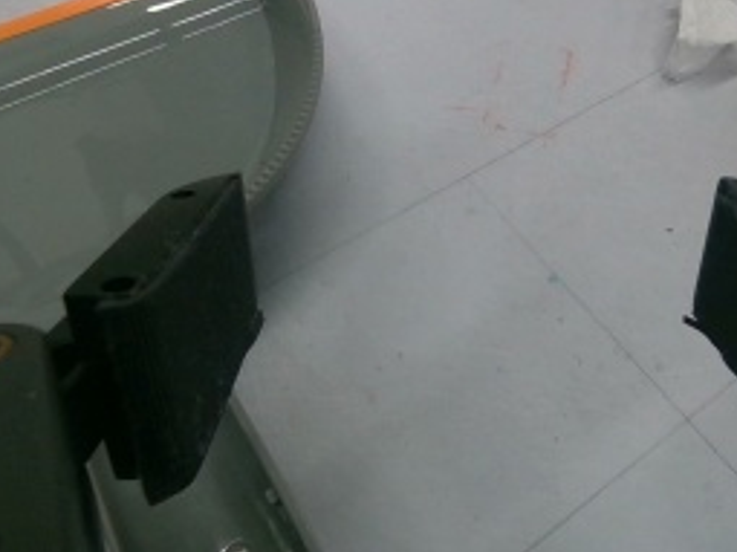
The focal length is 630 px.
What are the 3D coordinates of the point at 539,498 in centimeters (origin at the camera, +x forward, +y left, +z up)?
(14.0, -3.9, -5.1)

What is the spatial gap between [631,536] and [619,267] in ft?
0.233

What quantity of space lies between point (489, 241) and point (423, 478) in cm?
6.9

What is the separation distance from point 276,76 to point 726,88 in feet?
0.500

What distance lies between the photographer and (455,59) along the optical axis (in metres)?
0.214

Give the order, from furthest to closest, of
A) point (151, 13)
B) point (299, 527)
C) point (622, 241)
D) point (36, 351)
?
1. point (151, 13)
2. point (622, 241)
3. point (299, 527)
4. point (36, 351)

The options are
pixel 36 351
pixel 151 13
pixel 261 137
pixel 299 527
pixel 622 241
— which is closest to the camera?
pixel 36 351

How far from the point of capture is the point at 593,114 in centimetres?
19.8

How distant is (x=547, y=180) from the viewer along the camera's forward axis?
18.6cm

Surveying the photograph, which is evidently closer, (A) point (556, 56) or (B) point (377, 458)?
(B) point (377, 458)

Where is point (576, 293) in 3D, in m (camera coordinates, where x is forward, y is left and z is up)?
(0.166, -0.057, -0.005)

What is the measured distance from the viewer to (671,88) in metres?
0.201

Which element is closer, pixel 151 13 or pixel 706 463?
pixel 706 463

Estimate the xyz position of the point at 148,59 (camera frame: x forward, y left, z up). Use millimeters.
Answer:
(220, 73, 73)

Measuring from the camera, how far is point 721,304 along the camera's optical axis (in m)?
0.094

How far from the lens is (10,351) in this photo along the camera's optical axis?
0.076 m

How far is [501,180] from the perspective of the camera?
187mm

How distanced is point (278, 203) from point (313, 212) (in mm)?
11

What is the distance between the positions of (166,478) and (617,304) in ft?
0.408

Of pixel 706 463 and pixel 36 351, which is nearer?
pixel 36 351

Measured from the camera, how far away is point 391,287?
0.171m

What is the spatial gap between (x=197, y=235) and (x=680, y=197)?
149mm

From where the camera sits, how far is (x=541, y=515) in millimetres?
138
